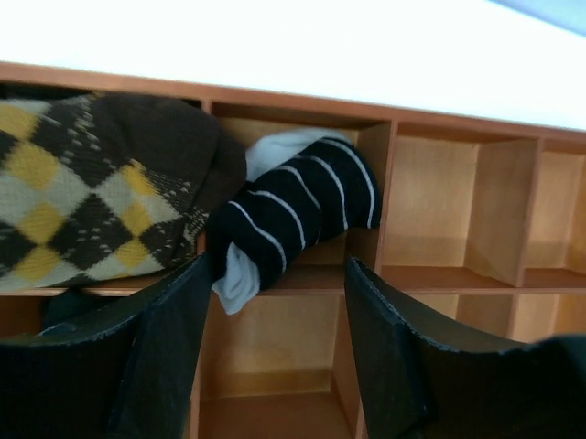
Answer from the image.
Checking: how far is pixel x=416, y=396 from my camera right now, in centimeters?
Estimated at 6.4cm.

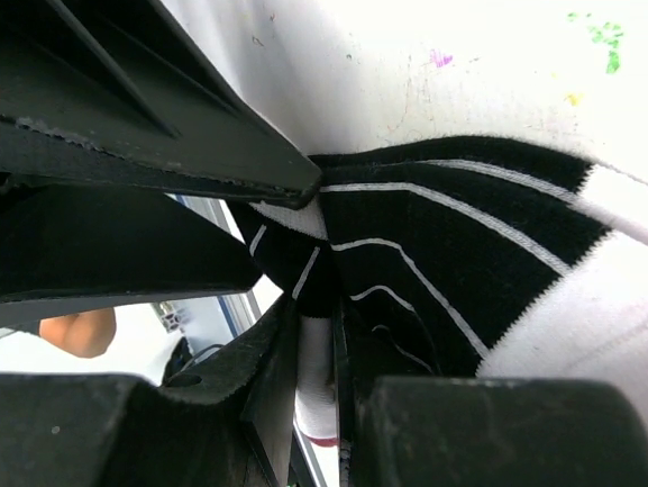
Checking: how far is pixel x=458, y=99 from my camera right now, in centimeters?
Estimated at 8.3cm.

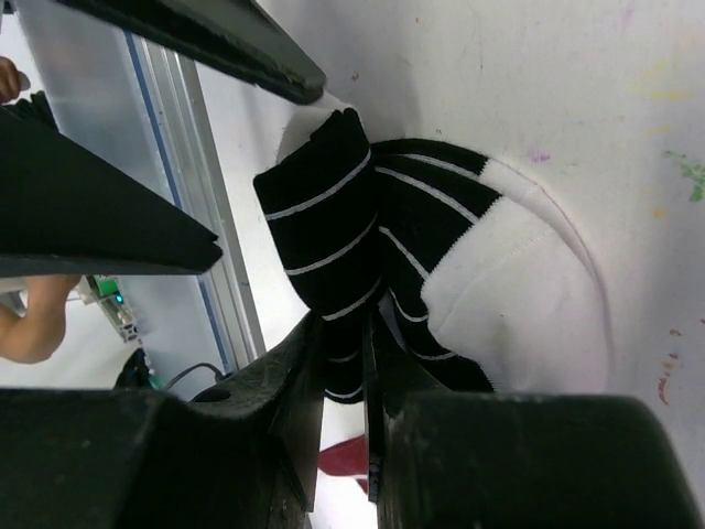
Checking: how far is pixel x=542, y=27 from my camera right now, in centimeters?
Estimated at 8.9cm.

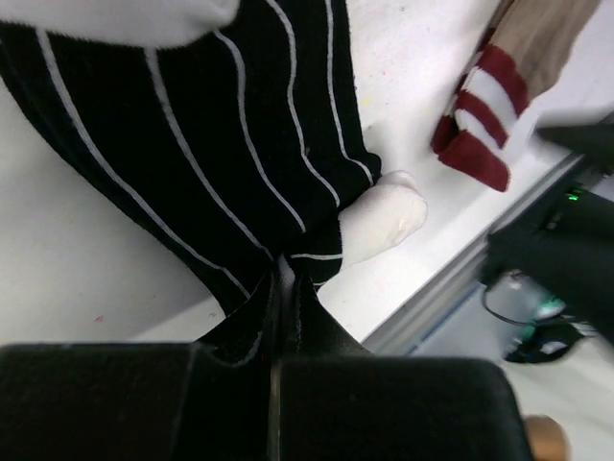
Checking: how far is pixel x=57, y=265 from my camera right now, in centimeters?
Estimated at 10.2cm.

